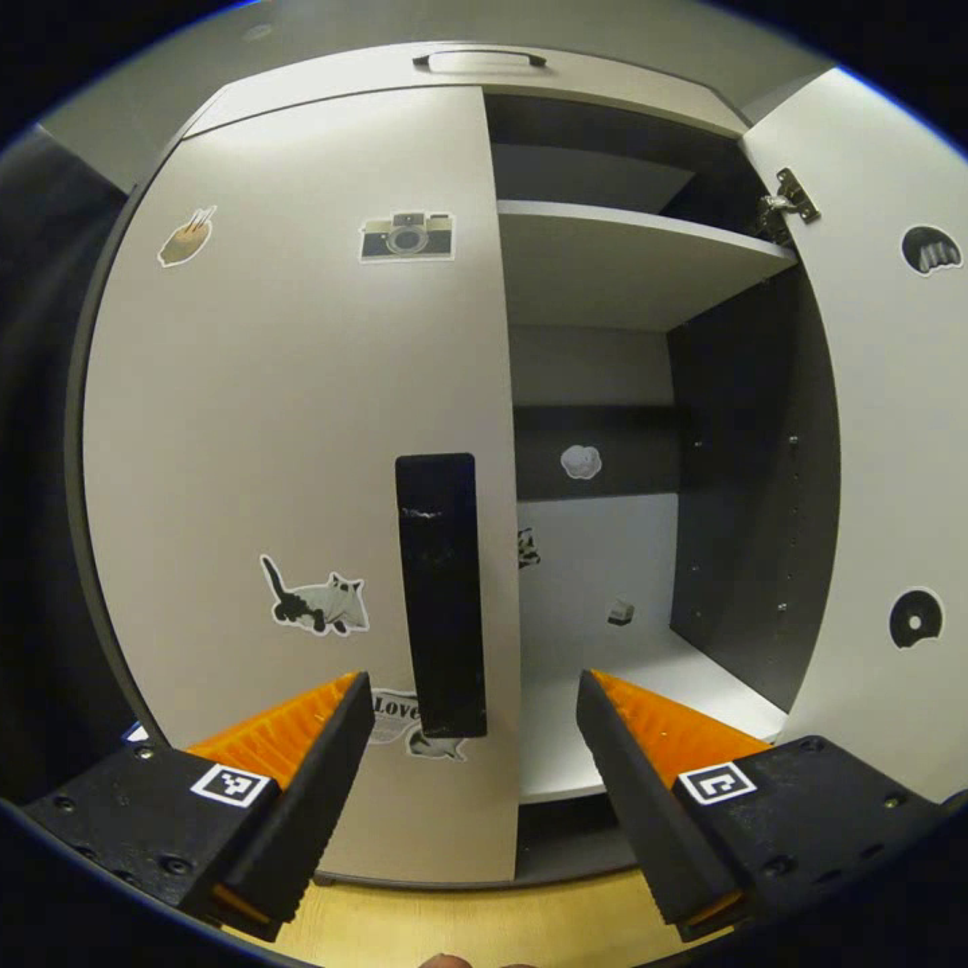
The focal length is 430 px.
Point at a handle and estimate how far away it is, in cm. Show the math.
Position in the image: (437, 475)
Opposite edges: (405, 598), (480, 593)
Apparent span = √((480 − 405)² + (598 − 593)²) = 75 px
True span ≈ 2.8 cm
Depth = focal length × true span / apparent span = 430 × 2.8 / 75 = 16.1 cm
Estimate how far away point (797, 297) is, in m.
0.219
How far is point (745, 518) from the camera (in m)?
0.341
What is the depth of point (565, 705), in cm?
36.5
